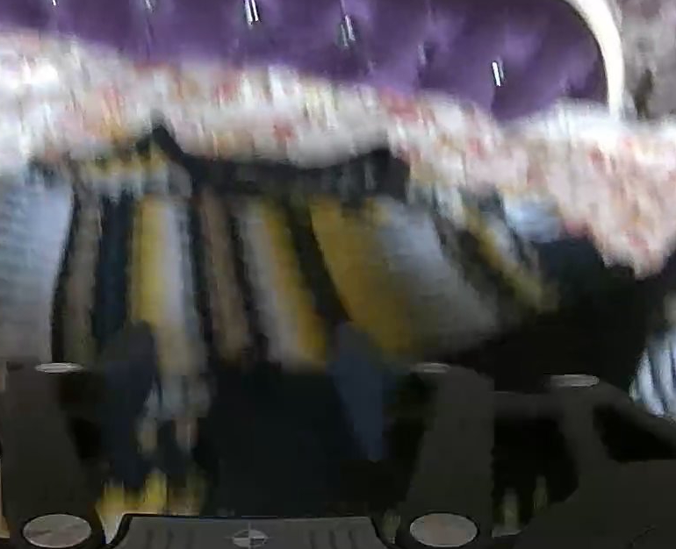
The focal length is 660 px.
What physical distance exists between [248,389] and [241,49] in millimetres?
390

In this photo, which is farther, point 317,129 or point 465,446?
point 317,129

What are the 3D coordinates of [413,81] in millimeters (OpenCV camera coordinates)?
(77, -187, 622)

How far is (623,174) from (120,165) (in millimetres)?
521

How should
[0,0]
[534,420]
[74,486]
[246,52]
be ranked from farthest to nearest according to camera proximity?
1. [246,52]
2. [0,0]
3. [534,420]
4. [74,486]

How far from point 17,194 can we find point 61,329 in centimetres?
9.2

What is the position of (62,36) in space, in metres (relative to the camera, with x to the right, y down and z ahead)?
(-0.241, -0.208, 0.512)

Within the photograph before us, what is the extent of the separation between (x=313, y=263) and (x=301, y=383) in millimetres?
80

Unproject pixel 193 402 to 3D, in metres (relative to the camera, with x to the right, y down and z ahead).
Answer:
(-0.056, 0.052, 0.252)

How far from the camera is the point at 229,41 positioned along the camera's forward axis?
1.821 ft

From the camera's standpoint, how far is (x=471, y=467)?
77 millimetres

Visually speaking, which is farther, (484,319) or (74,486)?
(484,319)

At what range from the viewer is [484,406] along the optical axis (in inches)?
3.62

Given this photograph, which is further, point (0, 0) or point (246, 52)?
point (246, 52)

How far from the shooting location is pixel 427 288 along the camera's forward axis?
1.156ft

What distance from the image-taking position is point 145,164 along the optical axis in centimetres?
36.7

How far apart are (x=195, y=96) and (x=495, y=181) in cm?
25.6

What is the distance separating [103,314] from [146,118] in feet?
0.719

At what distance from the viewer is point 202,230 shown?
327 mm

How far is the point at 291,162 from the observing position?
44.1cm

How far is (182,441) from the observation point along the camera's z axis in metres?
0.238

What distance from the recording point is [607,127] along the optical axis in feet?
2.363

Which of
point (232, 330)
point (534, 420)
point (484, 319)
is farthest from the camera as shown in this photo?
point (484, 319)
